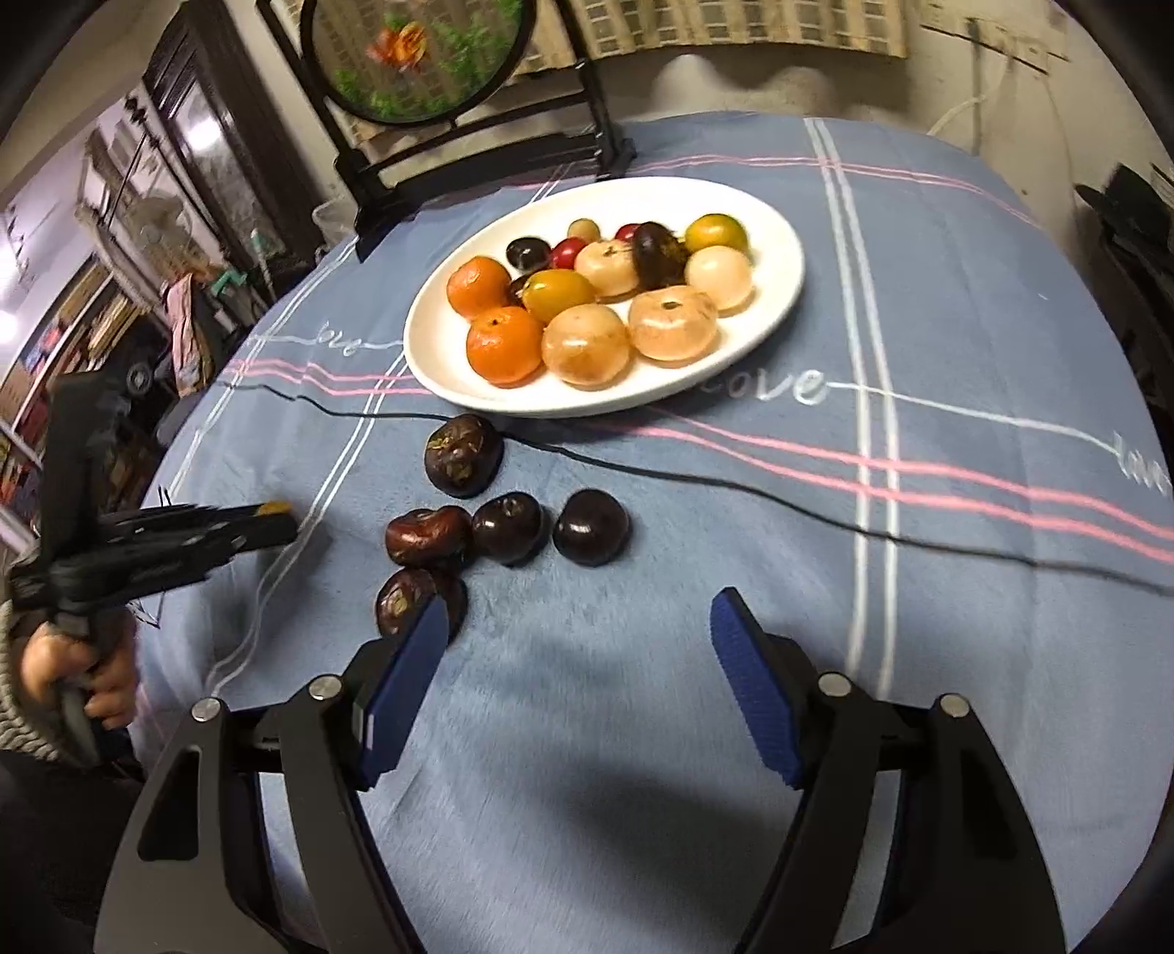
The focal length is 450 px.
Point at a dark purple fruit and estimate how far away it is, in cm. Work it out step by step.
Pixel: (593, 528)
Edges: (576, 562), (609, 494)
Size in the image = √((609 − 576)² + (562 − 494)²) = 76 px
True size ≈ 3.0 cm
Depth = focal length × true size ÷ size in the image = 450 × 3.0 ÷ 76 = 17.8 cm
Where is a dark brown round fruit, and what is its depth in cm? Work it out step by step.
Pixel: (462, 452)
Edges: (434, 485), (493, 426)
Size in the image = √((493 − 434)² + (485 − 426)²) = 83 px
True size ≈ 4.3 cm
Depth = focal length × true size ÷ size in the image = 450 × 4.3 ÷ 83 = 23.3 cm
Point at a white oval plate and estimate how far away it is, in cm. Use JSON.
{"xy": [434, 332], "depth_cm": 28.2}
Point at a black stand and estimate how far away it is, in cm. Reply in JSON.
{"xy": [385, 207], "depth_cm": 50.2}
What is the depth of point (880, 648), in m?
0.12
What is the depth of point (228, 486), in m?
0.31
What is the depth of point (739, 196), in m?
0.26
